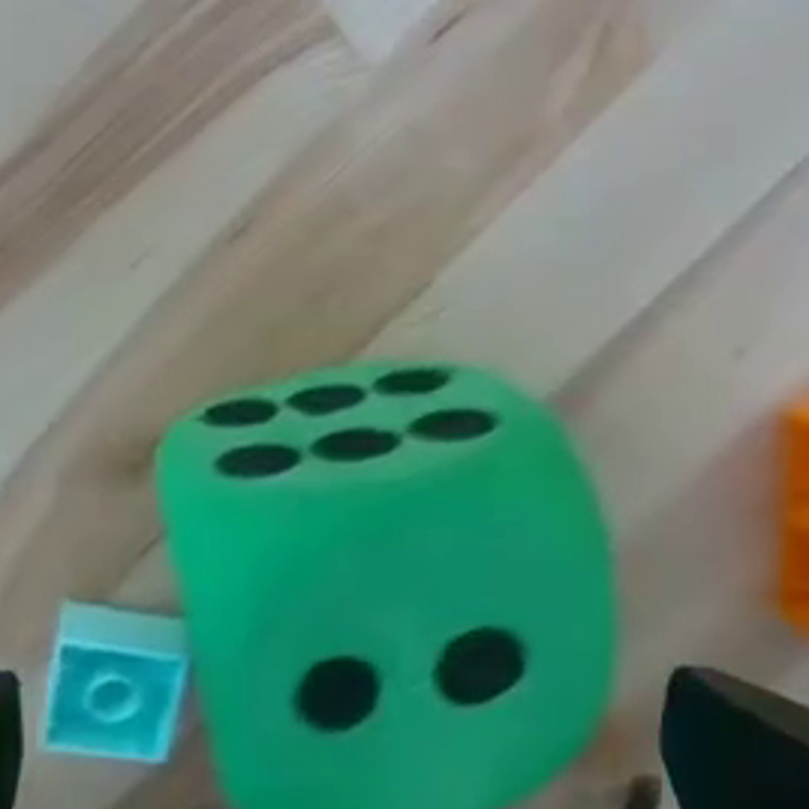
- Viewing this image upside down (turned, not mirrored), which side of the small blue brick at x=115, y=693 is the green dotted foam die at x=377, y=488 on, left or right?
- left
- If this photo were flipped upside down, would the small blue brick at x=115, y=693 appear above the green dotted foam die at x=377, y=488?
- yes
- If the small blue brick at x=115, y=693 got shoved away from the green dotted foam die at x=377, y=488, would it move to the right from the camera's view?
- no
- Would the green dotted foam die at x=377, y=488 need a longer hook than the small blue brick at x=115, y=693 to pull it in to the camera?
- no
